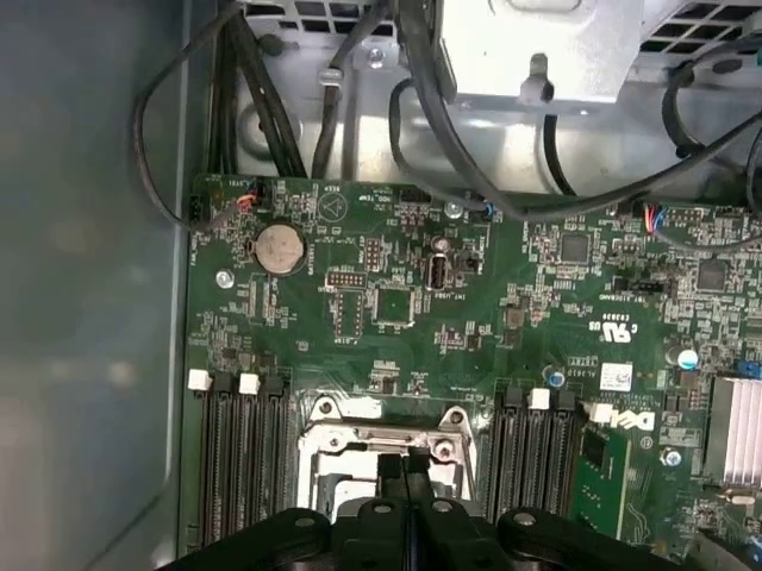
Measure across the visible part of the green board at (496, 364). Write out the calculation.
Physical span ~ 22.4 cm
Edge pixels: (188, 327), (710, 391)
Span in the image = sqrt((710 - 188)**2 + (391 - 327)**2) = 526 px
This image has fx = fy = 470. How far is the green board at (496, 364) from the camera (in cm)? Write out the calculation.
Distance = focal length * physical span / span in the image = 470 * 22.4 / 526 = 20.0 cm
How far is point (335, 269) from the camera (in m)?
0.199
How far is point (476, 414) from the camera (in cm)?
20.1
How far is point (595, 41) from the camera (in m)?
0.113
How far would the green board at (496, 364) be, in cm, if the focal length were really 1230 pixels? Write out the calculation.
Distance = focal length * physical span / span in the image = 1230 * 22.4 / 526 = 52.4 cm
